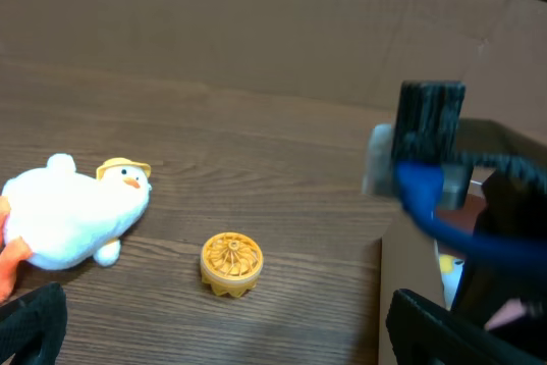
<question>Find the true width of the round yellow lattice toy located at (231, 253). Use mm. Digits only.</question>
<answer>49</answer>
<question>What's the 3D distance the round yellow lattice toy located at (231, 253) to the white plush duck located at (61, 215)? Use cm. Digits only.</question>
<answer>13.3</answer>
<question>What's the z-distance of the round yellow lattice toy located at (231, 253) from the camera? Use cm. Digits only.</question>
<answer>27.4</answer>
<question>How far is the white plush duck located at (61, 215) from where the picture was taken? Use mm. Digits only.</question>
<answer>236</answer>
